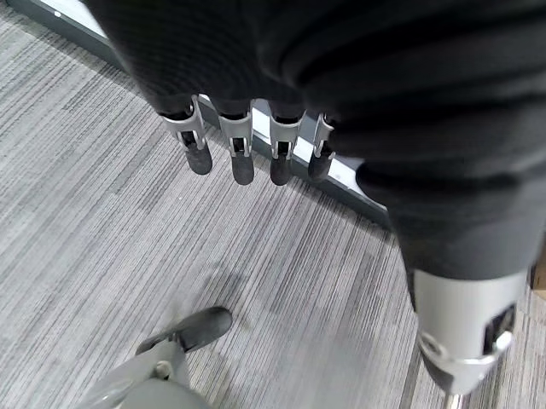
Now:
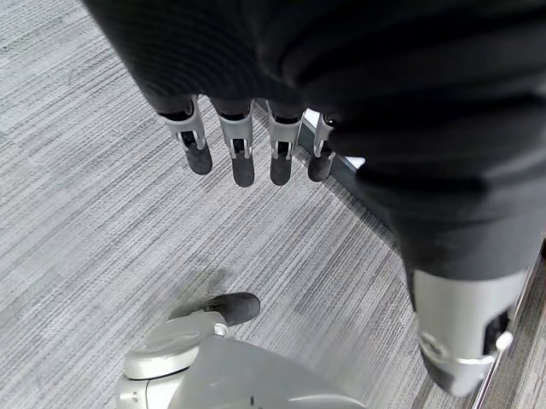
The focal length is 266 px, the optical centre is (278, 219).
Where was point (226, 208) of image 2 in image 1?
[174, 224]
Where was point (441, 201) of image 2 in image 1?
on the gripper
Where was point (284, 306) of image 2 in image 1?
[258, 310]
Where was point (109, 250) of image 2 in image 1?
[55, 300]
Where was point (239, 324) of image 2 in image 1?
[214, 340]
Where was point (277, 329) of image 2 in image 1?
[256, 335]
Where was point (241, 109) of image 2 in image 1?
on the gripper
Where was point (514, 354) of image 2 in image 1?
hidden
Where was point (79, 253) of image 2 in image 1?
[23, 310]
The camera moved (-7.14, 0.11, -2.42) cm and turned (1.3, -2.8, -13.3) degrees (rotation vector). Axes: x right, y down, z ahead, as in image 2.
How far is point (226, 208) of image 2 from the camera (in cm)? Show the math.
Match in image 1: (174, 224)
Lens distortion: small
With the camera's turn undone = (174, 224) rotated by (-1.3, 2.8, 13.3) degrees = (190, 208)
Shift in x = 190 − 226 = -36 px
Pixels from centre = 190 − 278 = -88 px
Depth = (focal length × move right − pixels from centre × move ahead) / shift = (266 × (-7.14) − (-88) × (-2.42)) / (-36) = (-1899.24 − 212.96) / (-36) = -2112.2 / (-36) = 58.7 cm
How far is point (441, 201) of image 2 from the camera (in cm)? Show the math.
Match in image 1: it moves with the camera, so can't triangulate
Depth ≈ 6.0 cm
